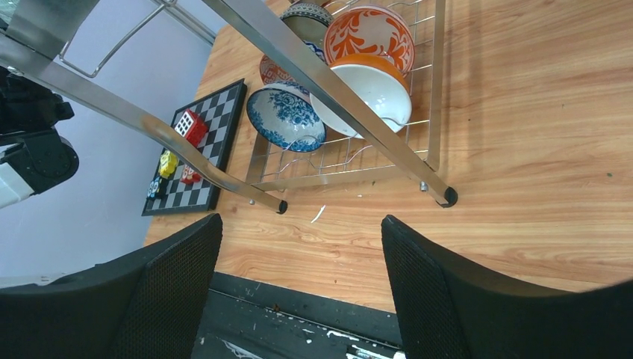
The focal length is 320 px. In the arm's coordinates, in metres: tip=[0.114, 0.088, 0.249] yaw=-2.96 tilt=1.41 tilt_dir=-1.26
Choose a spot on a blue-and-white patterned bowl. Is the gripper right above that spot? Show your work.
Blue-and-white patterned bowl: pixel (286, 120)
Going straight down, the gripper lands at: (460, 289)
Offset right in the picture ≈ -0.186 m
Offset up in the picture ≈ 0.259 m
Picture right, in the arm's axes = (cos(yaw), sin(yaw)) = (cos(-2.96), sin(-2.96)) = (-0.984, -0.181)
Picture up, in the arm's axes = (-sin(yaw), cos(yaw)) = (0.181, -0.984)
Move = offset right × picture right + offset up × picture up = -0.186 × (-0.984, -0.181) + 0.259 × (0.181, -0.984) = (0.230, -0.221) m
Goal = tip + move = (0.114, 0.088) + (0.230, -0.221) = (0.344, -0.133) m
Length of the move = √(0.230² + (-0.221)²) = 0.319 m
Lined up (within 0.02 m)? 0.319 ≥ 0.02, so no
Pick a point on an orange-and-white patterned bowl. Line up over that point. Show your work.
Orange-and-white patterned bowl: pixel (368, 34)
Going straight down, the gripper lands at: (460, 289)
Offset right in the picture ≈ -0.028 m
Offset up in the picture ≈ 0.314 m
Picture right, in the arm's axes = (cos(yaw), sin(yaw)) = (cos(-2.96), sin(-2.96)) = (-0.984, -0.181)
Picture up, in the arm's axes = (-sin(yaw), cos(yaw)) = (0.181, -0.984)
Move = offset right × picture right + offset up × picture up = -0.028 × (-0.984, -0.181) + 0.314 × (0.181, -0.984) = (0.084, -0.304) m
Goal = tip + move = (0.114, 0.088) + (0.084, -0.304) = (0.198, -0.216) m
Length of the move = √(0.084² + (-0.304)²) = 0.315 m
Lined up before moving (within 0.02 m)? 0.315 ≥ 0.02, so no
